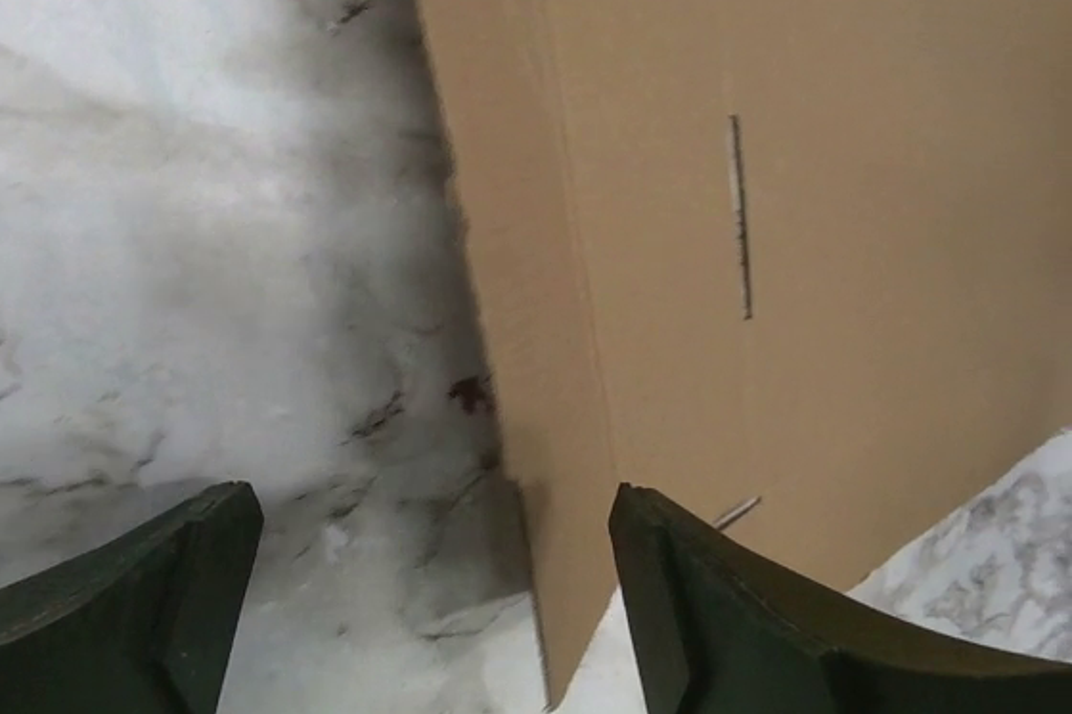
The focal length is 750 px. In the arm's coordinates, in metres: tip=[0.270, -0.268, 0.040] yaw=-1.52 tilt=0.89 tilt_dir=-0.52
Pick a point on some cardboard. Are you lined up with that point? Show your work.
Cardboard: pixel (762, 175)
Where the gripper would land, going straight down: (371, 477)
Error right in the image ≈ 0.129 m
Error up in the image ≈ 0.076 m
Image right, in the arm's axes = (cos(yaw), sin(yaw)) = (cos(-1.52), sin(-1.52)) = (0.051, -0.999)
Image up, in the arm's axes = (-sin(yaw), cos(yaw)) = (0.999, 0.051)
Move = error right · image right + error up · image up = 0.129 · (0.051, -0.999) + 0.076 · (0.999, 0.051) = (0.083, -0.125) m
Target = tip + move = (0.270, -0.268) + (0.083, -0.125) = (0.353, -0.393) m
Distance to move = √(0.083² + (-0.125)²) = 0.150 m
Lined up (within 0.02 m)? 0.150 ≥ 0.02, so no
